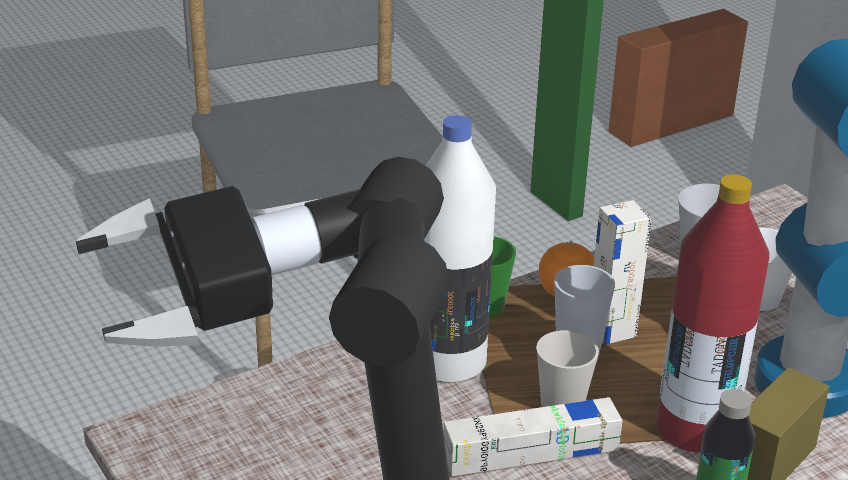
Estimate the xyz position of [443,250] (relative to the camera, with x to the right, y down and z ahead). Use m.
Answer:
(0.021, 0.011, 1.487)

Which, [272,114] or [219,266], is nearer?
[219,266]

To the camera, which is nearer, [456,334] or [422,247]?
[422,247]

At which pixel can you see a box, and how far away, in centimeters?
[531, 436], 144.8 centimeters

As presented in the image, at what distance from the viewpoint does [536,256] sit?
3.165m

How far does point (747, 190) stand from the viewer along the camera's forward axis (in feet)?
4.423

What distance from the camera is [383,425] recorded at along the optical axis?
3.424ft

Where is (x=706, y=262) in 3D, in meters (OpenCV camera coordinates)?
(0.278, 0.022, 1.369)

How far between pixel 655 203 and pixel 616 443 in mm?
1943

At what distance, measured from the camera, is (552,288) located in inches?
66.71

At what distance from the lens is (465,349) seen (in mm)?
1562

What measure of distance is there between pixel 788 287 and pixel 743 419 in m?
0.450

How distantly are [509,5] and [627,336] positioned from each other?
282.4 cm

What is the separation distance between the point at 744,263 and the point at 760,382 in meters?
0.258

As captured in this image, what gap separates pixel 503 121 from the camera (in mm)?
3705

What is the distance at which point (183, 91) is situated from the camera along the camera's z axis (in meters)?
3.815

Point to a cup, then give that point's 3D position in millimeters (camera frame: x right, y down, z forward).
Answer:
(583, 300), at (176, 67, 1539)

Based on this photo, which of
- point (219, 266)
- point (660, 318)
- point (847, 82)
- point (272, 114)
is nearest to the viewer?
point (219, 266)

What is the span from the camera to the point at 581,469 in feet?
4.819
